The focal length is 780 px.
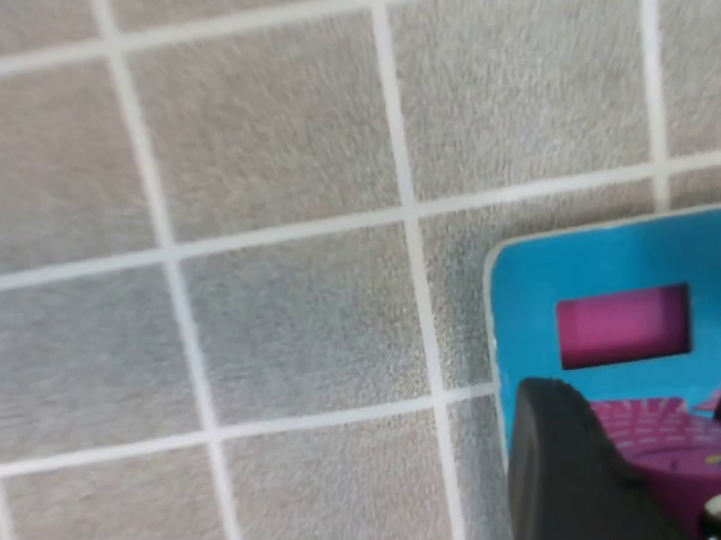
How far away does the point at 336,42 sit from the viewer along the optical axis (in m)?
0.140

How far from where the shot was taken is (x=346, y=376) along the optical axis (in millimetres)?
154

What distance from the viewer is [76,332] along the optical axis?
0.152 meters

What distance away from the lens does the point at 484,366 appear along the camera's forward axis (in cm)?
15.3

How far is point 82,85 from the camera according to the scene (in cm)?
14.2

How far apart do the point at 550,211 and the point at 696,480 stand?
6.2cm

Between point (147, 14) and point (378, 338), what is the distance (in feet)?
0.239

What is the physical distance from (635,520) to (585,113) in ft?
0.286

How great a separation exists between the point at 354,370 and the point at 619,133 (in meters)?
0.067

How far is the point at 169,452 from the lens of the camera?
0.157m

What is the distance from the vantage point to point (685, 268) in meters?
0.144

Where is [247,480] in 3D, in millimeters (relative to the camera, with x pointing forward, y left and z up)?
(158, 23, -43)

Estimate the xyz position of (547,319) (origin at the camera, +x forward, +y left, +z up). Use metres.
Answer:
(0.147, -0.035, -0.009)

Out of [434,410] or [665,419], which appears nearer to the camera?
[665,419]

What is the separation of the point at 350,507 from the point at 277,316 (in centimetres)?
4.3

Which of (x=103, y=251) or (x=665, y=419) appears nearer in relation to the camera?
(x=665, y=419)

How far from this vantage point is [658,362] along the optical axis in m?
0.149

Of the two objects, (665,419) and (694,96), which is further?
(694,96)

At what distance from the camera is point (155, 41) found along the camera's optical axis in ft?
0.460

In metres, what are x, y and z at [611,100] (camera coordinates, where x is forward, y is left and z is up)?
(0.142, -0.045, 0.031)
